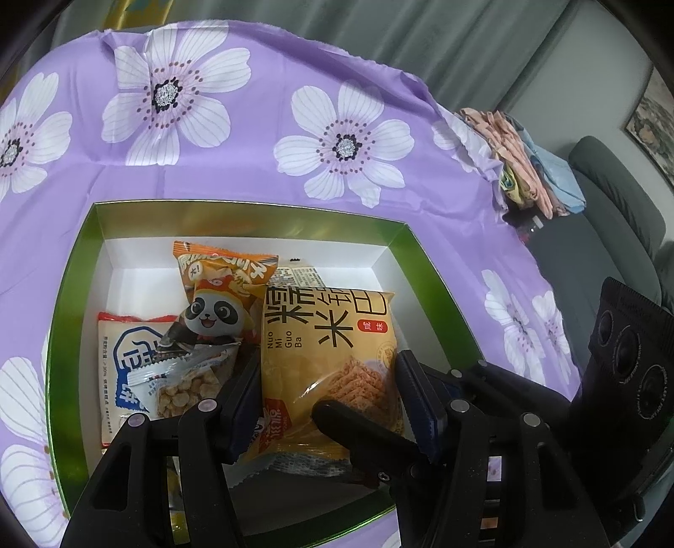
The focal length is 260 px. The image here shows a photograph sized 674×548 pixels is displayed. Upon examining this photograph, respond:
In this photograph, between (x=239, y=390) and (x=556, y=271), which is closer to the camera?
(x=239, y=390)

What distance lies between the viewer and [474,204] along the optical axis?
1.597ft

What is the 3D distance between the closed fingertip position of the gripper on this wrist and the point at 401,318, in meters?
0.138

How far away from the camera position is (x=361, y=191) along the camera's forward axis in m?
0.373

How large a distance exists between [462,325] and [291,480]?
16.9 cm

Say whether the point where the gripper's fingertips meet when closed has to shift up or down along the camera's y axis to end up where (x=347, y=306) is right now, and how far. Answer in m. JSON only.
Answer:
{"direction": "up", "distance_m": 0.026}

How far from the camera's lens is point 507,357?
310 mm

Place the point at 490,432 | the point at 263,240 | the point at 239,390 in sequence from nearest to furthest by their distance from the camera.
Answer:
the point at 490,432, the point at 239,390, the point at 263,240

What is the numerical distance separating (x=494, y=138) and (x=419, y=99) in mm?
305

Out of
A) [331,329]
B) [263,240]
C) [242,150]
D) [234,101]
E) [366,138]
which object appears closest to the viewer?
[331,329]

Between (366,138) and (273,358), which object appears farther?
(366,138)

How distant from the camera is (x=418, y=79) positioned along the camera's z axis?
32.7 cm

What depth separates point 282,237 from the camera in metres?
0.204

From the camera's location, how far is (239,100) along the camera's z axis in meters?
0.275

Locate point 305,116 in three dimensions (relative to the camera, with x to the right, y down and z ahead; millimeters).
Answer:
(-44, -259, 331)

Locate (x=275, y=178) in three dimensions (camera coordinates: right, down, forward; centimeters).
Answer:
(-8.3, -15.3, 33.4)

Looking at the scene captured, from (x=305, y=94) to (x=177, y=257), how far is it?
0.314m

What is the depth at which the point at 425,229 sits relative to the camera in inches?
15.72

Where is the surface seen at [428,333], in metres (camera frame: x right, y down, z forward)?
(0.085, 0.041, 0.221)

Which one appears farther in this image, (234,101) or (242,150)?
(242,150)

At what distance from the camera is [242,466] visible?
0.303ft

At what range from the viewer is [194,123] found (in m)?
0.269

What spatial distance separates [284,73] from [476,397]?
0.429m

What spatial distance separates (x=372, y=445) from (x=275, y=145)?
0.388 metres

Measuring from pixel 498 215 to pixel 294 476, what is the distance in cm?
77.8

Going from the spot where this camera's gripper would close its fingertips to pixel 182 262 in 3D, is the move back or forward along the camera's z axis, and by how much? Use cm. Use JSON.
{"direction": "forward", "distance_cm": 2.6}

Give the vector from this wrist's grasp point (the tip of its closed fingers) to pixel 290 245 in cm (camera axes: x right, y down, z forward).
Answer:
(-3.7, -7.0, 8.5)
